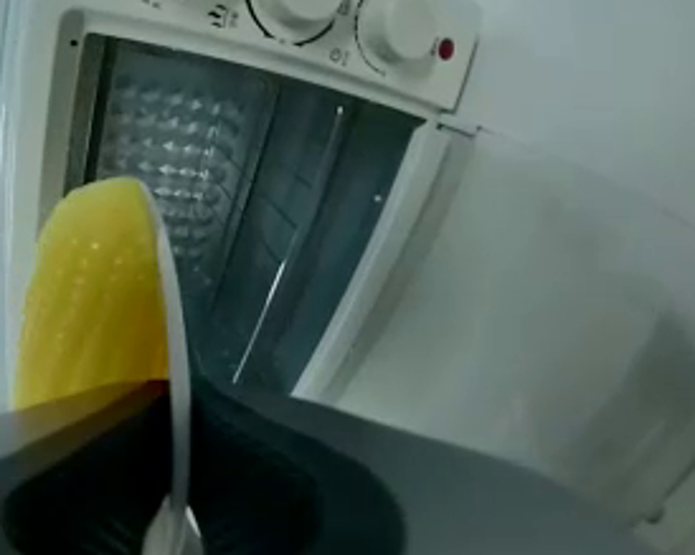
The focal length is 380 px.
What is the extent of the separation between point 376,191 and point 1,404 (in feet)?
2.301

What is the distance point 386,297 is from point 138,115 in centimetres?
31.7

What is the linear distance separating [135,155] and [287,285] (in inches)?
9.04

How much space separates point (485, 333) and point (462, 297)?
0.028 m

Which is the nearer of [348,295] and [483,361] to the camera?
[483,361]

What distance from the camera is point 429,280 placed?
29.6cm

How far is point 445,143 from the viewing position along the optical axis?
0.263 metres

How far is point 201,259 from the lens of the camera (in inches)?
19.69

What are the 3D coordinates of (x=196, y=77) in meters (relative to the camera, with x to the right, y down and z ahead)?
(-0.152, -0.219, 0.358)

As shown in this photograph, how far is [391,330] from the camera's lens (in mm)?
321

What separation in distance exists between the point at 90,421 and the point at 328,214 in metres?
0.279

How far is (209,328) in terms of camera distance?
0.476m

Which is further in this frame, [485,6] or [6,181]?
[6,181]

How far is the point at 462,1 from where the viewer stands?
212 millimetres

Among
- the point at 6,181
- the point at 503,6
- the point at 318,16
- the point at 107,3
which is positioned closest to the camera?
the point at 107,3

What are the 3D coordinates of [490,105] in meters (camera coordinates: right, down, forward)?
(0.101, -0.107, 0.252)

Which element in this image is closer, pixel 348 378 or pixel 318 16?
pixel 318 16

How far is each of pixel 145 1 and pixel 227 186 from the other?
1.137 ft

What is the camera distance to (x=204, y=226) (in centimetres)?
47.3

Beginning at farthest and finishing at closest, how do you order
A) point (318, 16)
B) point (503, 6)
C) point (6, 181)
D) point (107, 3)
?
point (6, 181), point (503, 6), point (318, 16), point (107, 3)

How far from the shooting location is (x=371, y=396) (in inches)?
13.27

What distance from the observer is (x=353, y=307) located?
12.55 inches

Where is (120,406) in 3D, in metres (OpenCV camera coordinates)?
(-0.049, 0.033, 0.079)
